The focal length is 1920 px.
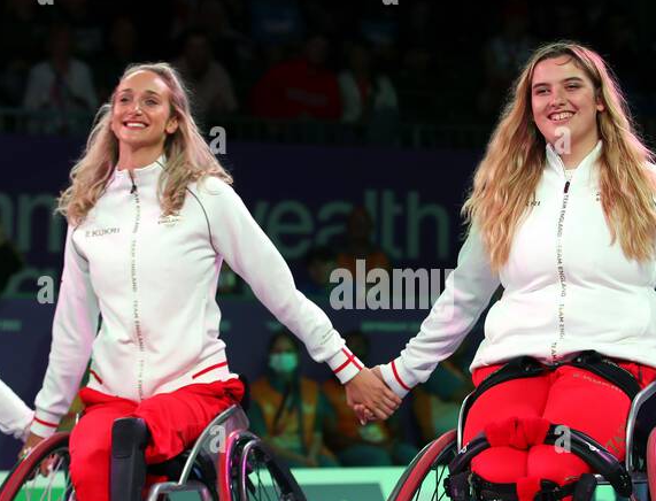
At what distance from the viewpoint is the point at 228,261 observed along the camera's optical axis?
4.89 m

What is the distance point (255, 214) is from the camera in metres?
10.4

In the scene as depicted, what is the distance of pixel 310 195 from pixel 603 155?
6.12 m

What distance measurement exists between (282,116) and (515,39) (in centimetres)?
213

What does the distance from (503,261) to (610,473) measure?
2.16ft

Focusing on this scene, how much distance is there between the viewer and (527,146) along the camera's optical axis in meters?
4.60

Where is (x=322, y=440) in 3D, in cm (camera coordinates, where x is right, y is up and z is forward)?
(-3, -94, 944)

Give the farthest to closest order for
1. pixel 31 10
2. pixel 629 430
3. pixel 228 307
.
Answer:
pixel 31 10 > pixel 228 307 > pixel 629 430

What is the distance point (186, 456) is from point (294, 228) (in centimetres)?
595

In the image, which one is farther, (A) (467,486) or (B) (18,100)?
(B) (18,100)

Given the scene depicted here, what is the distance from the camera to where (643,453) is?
13.7 feet

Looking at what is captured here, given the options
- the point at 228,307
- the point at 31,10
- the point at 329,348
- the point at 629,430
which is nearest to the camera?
the point at 629,430

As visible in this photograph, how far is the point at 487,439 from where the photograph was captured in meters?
4.19

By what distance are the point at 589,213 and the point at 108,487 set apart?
1301 mm

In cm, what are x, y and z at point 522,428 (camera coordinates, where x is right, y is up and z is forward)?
(42, -38, 411)

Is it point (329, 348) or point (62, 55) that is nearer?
point (329, 348)

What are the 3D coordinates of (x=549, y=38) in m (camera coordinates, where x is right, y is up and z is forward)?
(1.50, 1.43, 12.99)

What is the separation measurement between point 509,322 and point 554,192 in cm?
34

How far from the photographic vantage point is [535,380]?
4329 mm

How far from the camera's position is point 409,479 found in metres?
4.16

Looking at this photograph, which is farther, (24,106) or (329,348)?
(24,106)

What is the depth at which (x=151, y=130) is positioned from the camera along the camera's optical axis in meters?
4.98

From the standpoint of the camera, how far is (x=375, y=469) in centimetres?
820
